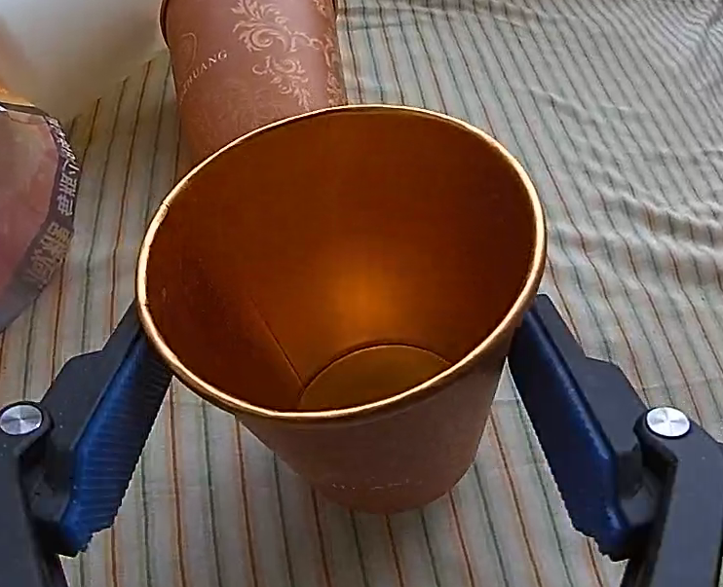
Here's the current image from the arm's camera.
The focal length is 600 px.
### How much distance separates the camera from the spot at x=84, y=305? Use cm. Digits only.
17.8

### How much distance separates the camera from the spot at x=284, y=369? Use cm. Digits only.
14.7

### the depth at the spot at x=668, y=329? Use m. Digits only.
0.199

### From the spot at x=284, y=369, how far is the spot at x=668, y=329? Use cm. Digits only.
14.0

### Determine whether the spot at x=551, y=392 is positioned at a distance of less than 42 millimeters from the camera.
Nope.

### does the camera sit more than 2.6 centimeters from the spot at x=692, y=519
Yep.

